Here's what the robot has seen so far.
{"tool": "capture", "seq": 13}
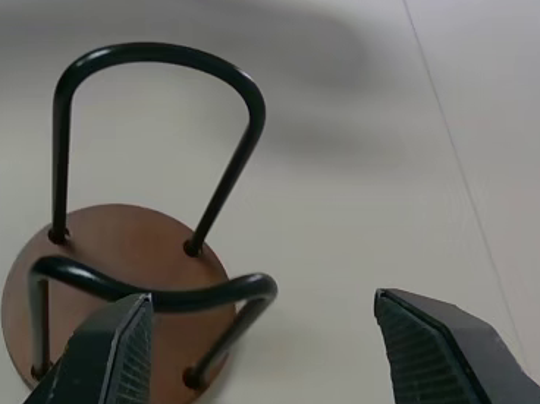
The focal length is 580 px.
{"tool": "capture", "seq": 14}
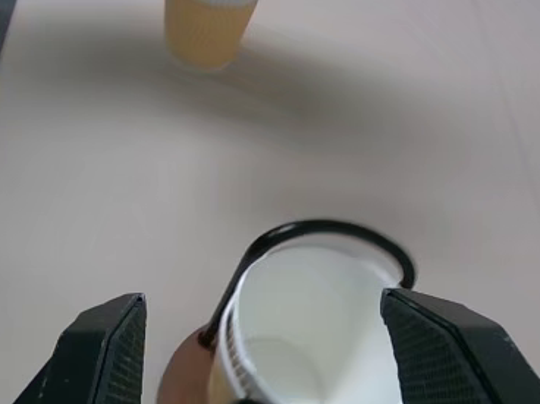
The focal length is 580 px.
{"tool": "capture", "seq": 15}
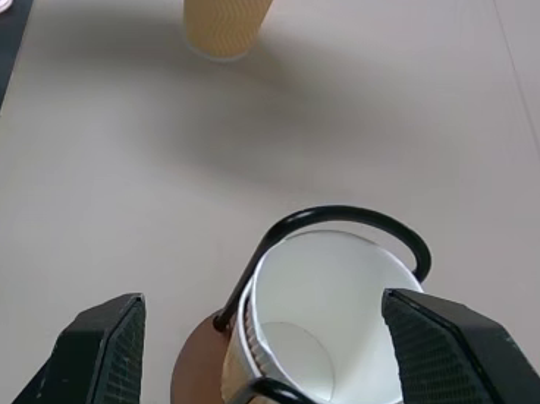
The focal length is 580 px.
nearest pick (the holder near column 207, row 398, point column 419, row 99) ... holder near column 207, row 398
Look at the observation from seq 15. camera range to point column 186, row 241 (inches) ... 13
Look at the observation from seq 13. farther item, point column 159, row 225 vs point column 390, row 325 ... point column 159, row 225
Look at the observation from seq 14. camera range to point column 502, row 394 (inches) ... 3
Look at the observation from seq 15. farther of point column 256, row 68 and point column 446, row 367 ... point column 256, row 68
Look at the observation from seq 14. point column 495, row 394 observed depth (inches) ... 3
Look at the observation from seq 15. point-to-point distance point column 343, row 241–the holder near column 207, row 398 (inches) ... 4
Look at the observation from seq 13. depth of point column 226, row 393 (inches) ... 9
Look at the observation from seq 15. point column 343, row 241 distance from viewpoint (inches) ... 9
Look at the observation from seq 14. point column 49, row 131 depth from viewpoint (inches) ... 13
